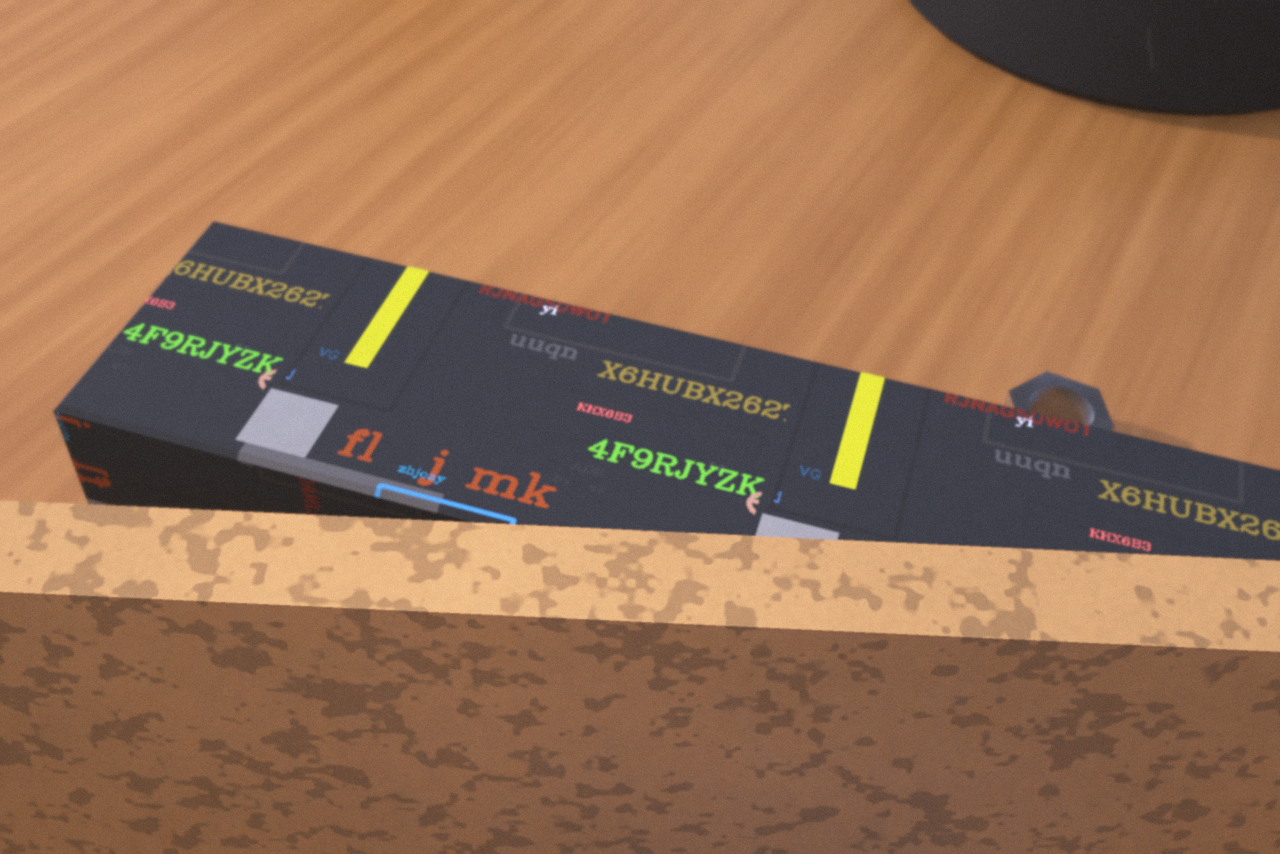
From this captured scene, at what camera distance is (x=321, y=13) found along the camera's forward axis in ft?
1.094

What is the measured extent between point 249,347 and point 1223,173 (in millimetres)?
213

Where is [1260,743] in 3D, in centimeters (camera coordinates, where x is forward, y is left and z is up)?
(13.5, -5.9, -3.0)

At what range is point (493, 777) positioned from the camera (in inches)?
5.65

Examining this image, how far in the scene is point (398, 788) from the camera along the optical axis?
146 millimetres

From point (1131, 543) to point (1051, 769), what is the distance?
5.1 centimetres

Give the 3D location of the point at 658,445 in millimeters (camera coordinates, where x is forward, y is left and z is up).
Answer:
(189, -2, -2)

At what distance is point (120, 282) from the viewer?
265 mm

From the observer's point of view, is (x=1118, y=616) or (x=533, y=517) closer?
(x=1118, y=616)

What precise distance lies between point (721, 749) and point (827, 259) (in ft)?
0.512

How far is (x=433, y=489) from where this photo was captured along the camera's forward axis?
0.599 ft

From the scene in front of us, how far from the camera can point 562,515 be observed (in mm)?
180

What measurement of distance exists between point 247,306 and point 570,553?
97mm

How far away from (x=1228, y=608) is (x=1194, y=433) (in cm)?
13.0

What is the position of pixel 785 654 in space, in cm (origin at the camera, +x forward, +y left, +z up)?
(12.6, -1.3, -2.0)

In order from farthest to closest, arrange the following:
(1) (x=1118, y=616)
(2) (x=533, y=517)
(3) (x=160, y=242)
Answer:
(3) (x=160, y=242) → (2) (x=533, y=517) → (1) (x=1118, y=616)

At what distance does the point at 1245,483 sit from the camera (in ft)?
0.619

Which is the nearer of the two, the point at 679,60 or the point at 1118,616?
the point at 1118,616

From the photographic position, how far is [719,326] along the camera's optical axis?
0.861ft

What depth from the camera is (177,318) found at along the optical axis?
203 mm

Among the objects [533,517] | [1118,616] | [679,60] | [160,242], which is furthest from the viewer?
[679,60]

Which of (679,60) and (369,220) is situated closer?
(369,220)

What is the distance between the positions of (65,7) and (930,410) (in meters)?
0.241
